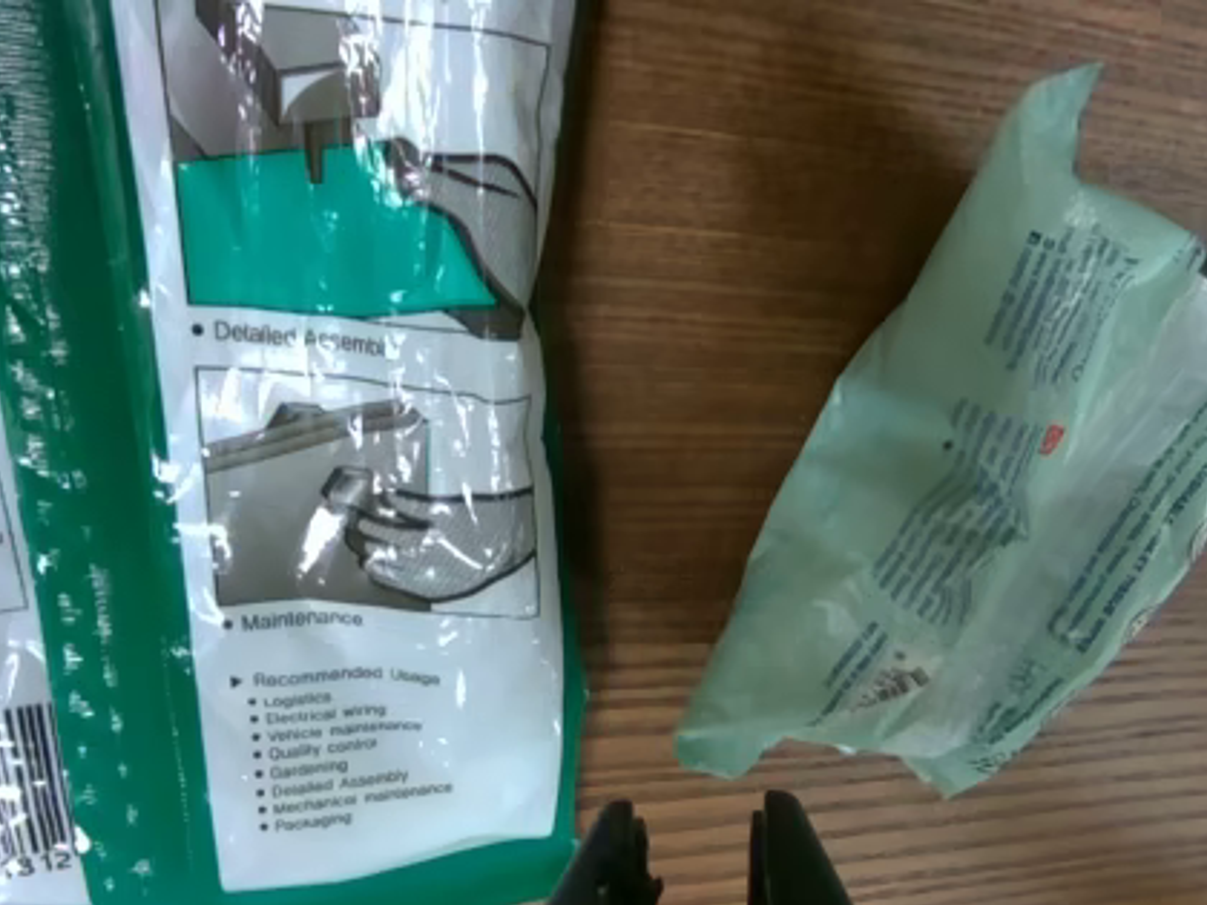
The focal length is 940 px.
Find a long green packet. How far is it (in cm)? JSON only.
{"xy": [1004, 498], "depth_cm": 14.6}
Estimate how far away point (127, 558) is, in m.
0.139
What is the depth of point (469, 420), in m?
0.136
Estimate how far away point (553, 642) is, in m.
0.159
